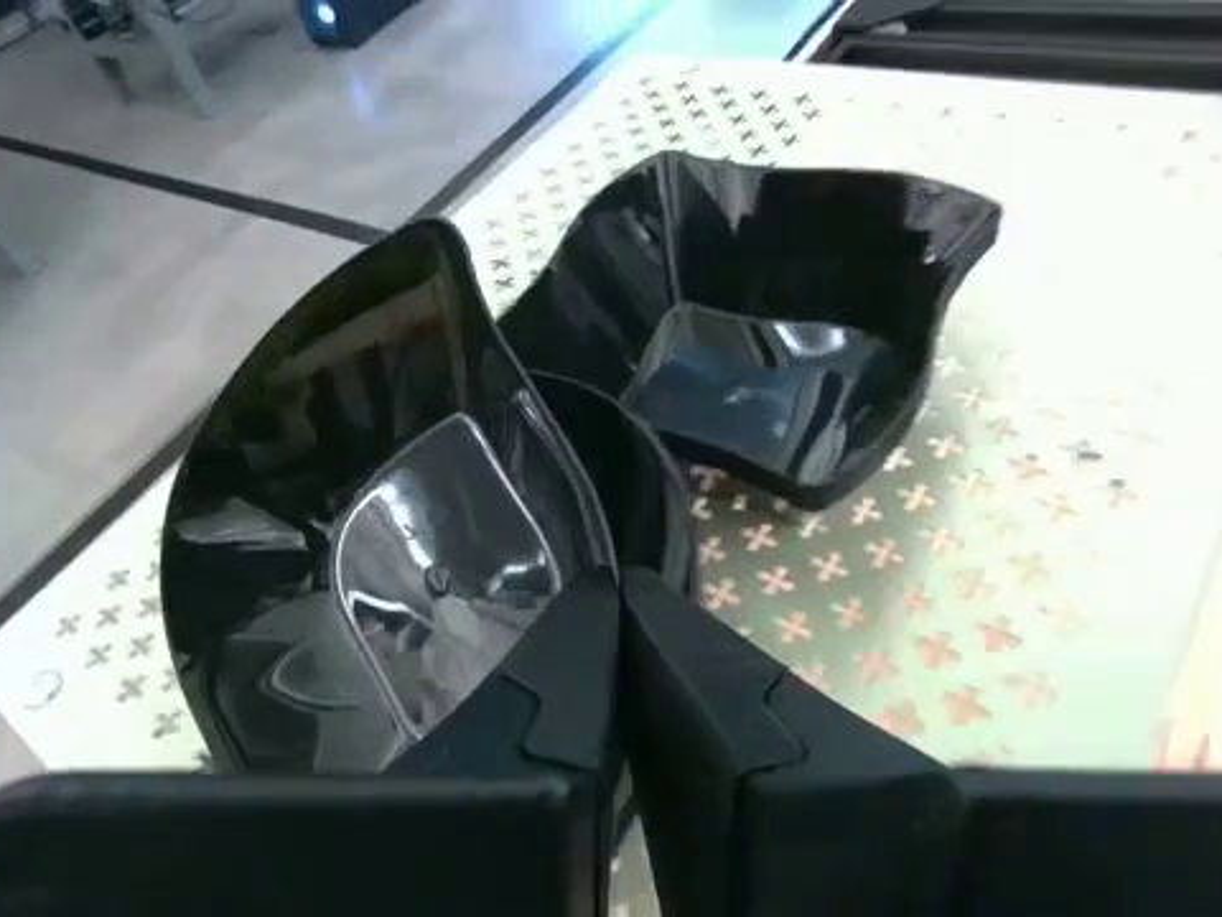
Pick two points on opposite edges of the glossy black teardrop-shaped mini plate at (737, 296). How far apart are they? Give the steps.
Actual span ≈ 8.6 cm
Opposite edges: (582, 214), (928, 370)
Span in pixels = √((928 - 582)² + (370 - 214)²) = 380 px
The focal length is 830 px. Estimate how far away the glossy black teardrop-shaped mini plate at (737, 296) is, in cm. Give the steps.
Distance = focal length · actual span / span in pixels = 830 · 8.6 / 380 = 18.8 cm
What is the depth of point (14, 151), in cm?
325.6
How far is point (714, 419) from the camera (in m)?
0.184
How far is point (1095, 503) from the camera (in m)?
0.163
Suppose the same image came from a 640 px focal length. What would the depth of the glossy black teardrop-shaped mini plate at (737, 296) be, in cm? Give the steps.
Distance = focal length · actual span / span in pixels = 640 · 8.6 / 380 = 14.5 cm
